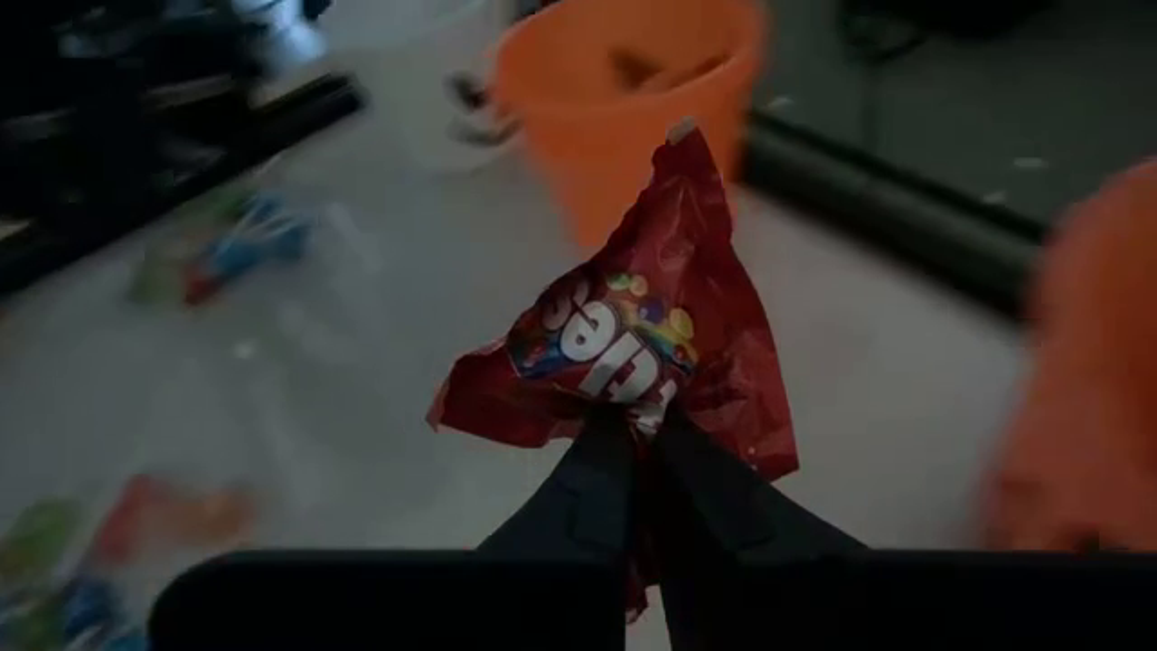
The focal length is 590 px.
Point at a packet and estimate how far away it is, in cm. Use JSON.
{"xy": [640, 335], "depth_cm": 10.0}
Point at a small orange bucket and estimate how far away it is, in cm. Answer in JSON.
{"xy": [617, 66], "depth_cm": 38.7}
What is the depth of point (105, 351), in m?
0.42
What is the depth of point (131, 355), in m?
0.41
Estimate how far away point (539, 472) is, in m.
0.29
